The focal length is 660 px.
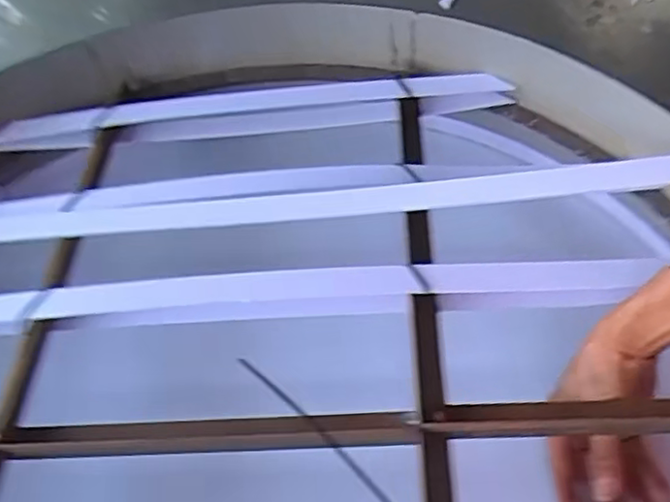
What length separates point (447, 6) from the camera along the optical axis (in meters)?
0.928

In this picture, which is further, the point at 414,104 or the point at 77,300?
the point at 414,104

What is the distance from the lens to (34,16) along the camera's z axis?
1040 millimetres

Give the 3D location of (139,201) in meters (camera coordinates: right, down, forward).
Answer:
(-0.178, -0.045, 0.606)

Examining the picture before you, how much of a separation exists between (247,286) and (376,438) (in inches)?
6.32

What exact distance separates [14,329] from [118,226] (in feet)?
0.402

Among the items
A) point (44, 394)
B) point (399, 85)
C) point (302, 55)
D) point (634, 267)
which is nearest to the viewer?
point (634, 267)

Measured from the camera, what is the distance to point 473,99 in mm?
670

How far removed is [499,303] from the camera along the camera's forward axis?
0.541m

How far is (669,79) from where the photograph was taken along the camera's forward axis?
1.970m

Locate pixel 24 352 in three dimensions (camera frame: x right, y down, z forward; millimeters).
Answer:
(-261, 85, 564)

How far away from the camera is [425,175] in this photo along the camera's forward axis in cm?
60.8

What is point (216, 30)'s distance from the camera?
719 mm

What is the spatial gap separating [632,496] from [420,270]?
0.753 feet

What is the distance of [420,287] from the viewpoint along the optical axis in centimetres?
52.8

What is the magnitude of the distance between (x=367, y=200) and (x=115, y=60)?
357mm

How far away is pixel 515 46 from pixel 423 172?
6.23 inches

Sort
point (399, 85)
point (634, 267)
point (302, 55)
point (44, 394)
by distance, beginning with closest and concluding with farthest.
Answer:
point (634, 267), point (44, 394), point (399, 85), point (302, 55)

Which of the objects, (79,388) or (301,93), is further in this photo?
(301,93)

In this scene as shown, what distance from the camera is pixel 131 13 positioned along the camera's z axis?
41.26 inches

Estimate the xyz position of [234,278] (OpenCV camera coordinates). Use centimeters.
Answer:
(-8.2, 2.3, 54.2)

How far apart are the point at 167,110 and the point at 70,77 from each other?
13.4cm

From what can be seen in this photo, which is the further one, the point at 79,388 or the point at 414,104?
the point at 414,104
